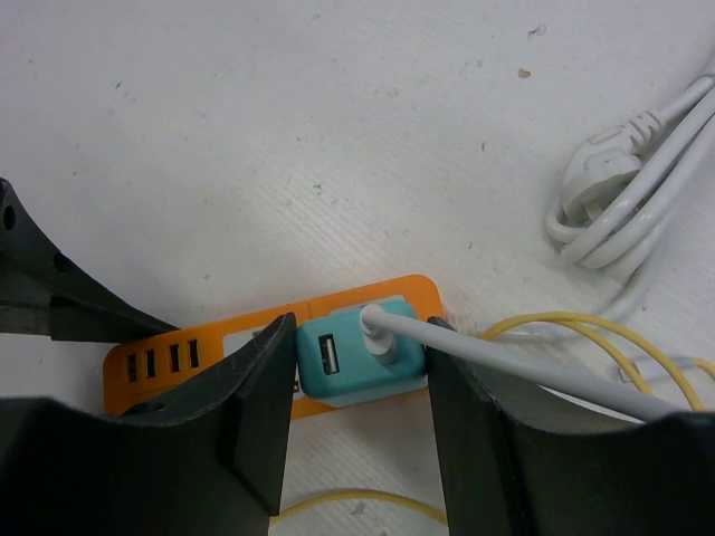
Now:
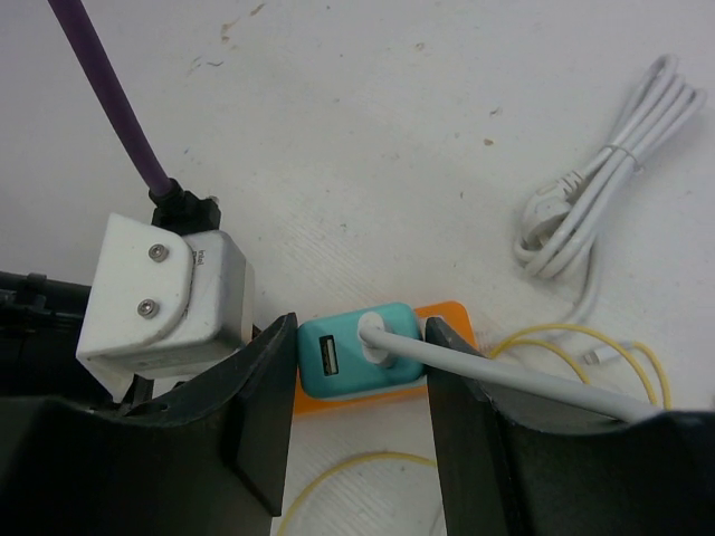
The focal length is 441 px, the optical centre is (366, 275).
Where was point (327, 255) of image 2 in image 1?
[294, 226]
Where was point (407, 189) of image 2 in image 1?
[405, 138]
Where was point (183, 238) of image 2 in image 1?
moved
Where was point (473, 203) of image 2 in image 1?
[495, 160]
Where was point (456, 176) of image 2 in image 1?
[473, 122]
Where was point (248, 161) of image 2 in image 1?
[197, 98]
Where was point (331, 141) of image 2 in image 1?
[305, 72]
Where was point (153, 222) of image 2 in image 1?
moved
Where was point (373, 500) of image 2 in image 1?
out of view
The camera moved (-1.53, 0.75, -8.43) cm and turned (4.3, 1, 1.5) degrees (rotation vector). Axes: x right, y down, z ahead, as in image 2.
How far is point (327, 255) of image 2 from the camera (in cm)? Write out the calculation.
In image 1: (294, 226)
Lens distortion: small
With the camera's turn undone = (294, 226) rotated by (-4.3, -1, -1.5) degrees = (286, 261)
Shift in x = 286 − 327 = -41 px
Pixels from centre = 286 − 366 = -80 px
Depth = (focal length × move right − pixels from centre × move ahead) / shift = (441 × (-1.53) − (-80) × (-8.43)) / (-41) = (-674.73 − 674.4) / (-41) = -1349.13 / (-41) = 32.9 cm
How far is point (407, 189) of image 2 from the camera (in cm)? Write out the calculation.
In image 1: (405, 138)
Lens distortion: small
With the camera's turn undone = (405, 138) rotated by (-4.3, -1, -1.5) degrees = (393, 173)
Shift in y = 173 − 189 = -16 px
Pixels from centre = 173 − 275 = -102 px
Depth = (focal length × move down − pixels from centre × move ahead) / shift = (441 × 0.75 − (-102) × (-8.43)) / (-16) = (330.75 − 859.86) / (-16) = -529.11 / (-16) = 33.1 cm
